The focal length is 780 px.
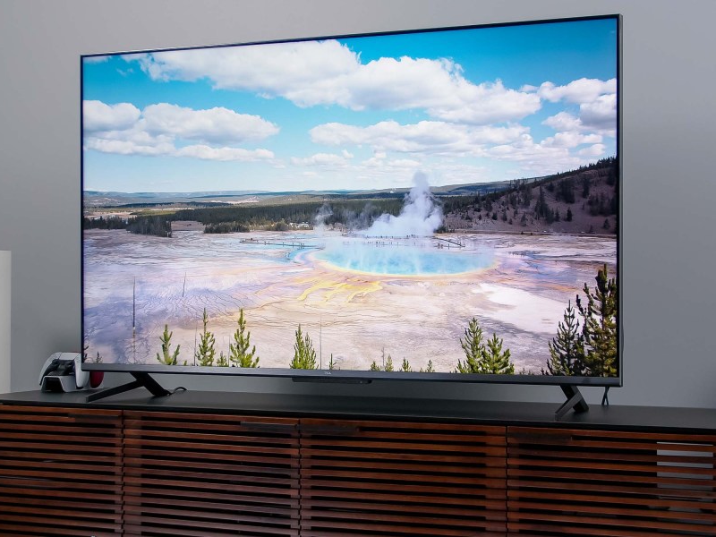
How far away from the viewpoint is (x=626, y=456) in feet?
7.04

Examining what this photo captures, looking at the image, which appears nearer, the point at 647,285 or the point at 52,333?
the point at 647,285

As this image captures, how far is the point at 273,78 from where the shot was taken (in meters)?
2.66

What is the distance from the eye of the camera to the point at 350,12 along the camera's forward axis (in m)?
2.95

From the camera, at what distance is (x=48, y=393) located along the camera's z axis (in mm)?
2893

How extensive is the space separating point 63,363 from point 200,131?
1033 millimetres

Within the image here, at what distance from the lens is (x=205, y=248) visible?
2716mm

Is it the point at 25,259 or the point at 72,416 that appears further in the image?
the point at 25,259

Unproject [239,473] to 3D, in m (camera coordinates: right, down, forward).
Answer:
(-0.37, 0.64, 2.46)

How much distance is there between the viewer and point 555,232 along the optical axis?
2.40 metres

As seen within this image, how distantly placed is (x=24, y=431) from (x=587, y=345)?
1.88m

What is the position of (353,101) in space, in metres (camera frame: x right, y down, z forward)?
(-0.02, -0.56, 2.60)

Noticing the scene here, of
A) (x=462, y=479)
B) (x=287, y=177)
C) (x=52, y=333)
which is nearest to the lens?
(x=462, y=479)

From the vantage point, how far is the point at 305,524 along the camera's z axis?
2.37 m

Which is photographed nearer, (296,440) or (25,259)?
(296,440)

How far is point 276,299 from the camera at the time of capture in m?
2.63

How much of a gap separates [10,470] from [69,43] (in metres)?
1.72

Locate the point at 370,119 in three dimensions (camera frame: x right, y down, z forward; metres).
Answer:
(0.04, -0.49, 2.58)

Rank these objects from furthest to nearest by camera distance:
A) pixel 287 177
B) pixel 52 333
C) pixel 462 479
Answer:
1. pixel 52 333
2. pixel 287 177
3. pixel 462 479

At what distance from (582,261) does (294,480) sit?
3.62ft

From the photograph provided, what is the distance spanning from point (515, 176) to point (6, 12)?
2314mm

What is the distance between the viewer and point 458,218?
2.49 m

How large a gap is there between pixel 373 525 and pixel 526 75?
57.2 inches
